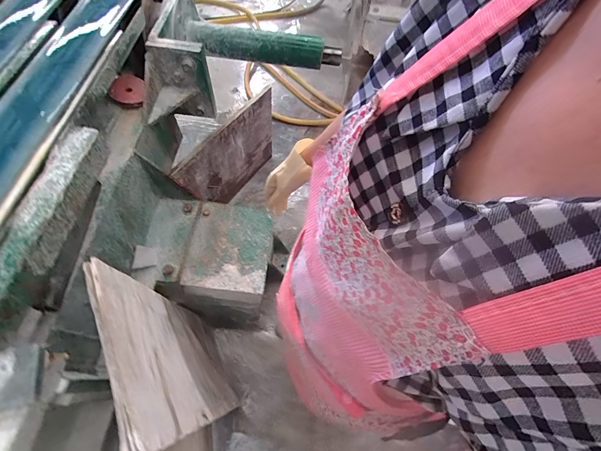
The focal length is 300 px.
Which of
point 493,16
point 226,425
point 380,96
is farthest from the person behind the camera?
point 226,425

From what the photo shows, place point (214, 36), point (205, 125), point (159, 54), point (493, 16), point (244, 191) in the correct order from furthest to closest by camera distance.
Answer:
point (205, 125) → point (244, 191) → point (214, 36) → point (159, 54) → point (493, 16)

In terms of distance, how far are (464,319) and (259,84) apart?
1895mm

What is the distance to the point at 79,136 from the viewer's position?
539 mm

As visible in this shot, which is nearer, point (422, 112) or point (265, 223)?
point (422, 112)

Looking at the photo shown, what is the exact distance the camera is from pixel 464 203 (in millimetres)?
154

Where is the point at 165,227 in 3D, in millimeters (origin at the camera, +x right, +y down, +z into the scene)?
(-379, 6, 844)

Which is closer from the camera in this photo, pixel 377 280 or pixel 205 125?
pixel 377 280

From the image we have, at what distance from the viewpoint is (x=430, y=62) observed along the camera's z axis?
177 mm

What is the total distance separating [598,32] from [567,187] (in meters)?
0.064

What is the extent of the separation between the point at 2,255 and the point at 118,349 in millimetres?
212

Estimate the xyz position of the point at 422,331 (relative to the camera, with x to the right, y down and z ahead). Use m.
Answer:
(0.068, 0.059, 0.169)

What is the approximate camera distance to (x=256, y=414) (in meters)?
1.006

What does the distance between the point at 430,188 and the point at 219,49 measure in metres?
0.937

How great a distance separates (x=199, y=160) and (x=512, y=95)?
0.983 m

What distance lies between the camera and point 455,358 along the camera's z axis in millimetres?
157

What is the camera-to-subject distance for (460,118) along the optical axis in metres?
0.162

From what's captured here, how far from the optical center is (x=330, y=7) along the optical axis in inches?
83.55

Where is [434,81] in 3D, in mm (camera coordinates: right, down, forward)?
(79, -85, 177)

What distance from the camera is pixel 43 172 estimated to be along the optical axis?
49.7 cm

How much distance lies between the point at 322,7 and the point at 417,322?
249.1 cm

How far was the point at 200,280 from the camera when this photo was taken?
2.657 ft

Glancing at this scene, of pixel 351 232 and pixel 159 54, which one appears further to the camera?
pixel 159 54
